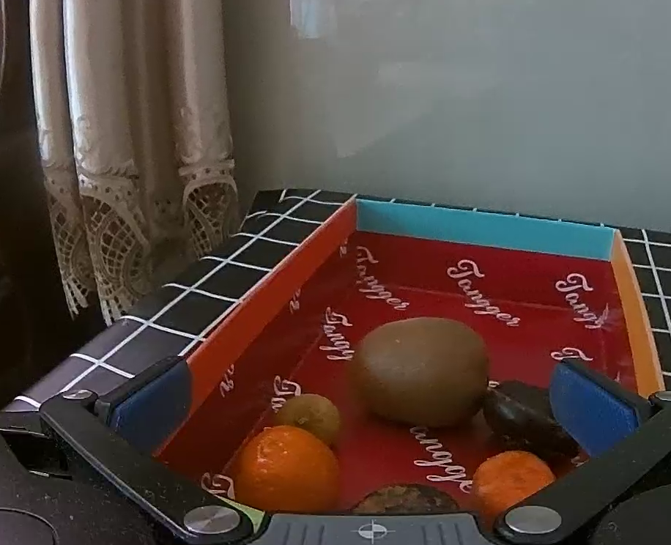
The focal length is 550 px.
How far into the scene is point column 53, row 460, counting from the camera? Reply in plain English.
=> Relative to the camera, point column 53, row 460 sits at a depth of 8.6 cm.
Which one is closer up, point column 455, row 109 or point column 442, row 342? Reply in plain English.
=> From the camera's viewpoint, the closer of point column 455, row 109 and point column 442, row 342 is point column 442, row 342.
Say how far point column 70, row 414 is from point column 351, row 12. Reply in plain English.
=> distance from point column 70, row 414 to point column 351, row 12 is roughly 48.0 cm
Point column 87, row 525 or point column 70, row 414: which one is nearer the camera? Reply in plain English.
=> From the camera's viewpoint, the closer of point column 87, row 525 and point column 70, row 414 is point column 87, row 525.
What depth does the camera see point column 351, row 12 at? Reply in plain English.
=> From where the picture was taken, point column 351, row 12 is about 48.0 cm away.
